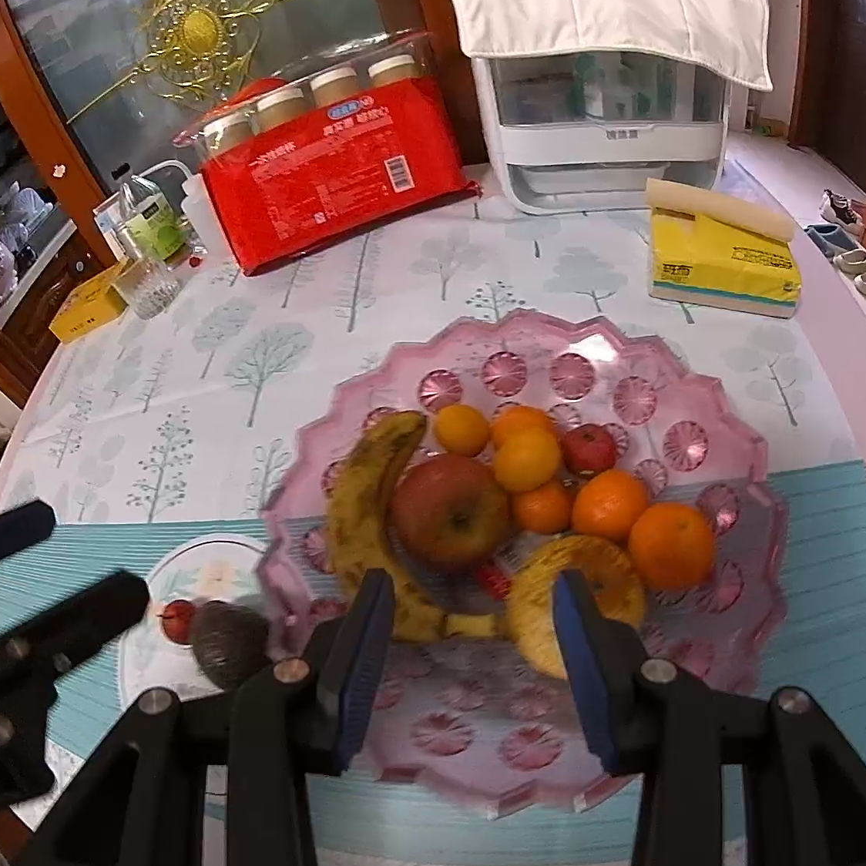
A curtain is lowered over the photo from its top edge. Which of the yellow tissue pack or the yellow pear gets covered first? the yellow tissue pack
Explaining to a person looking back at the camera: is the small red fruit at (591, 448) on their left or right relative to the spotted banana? left
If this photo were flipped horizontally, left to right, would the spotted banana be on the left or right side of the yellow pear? right
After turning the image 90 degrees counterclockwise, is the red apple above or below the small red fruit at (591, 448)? below
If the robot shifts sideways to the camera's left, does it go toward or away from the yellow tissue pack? away from
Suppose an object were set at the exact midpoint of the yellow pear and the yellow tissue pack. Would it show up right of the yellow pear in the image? yes
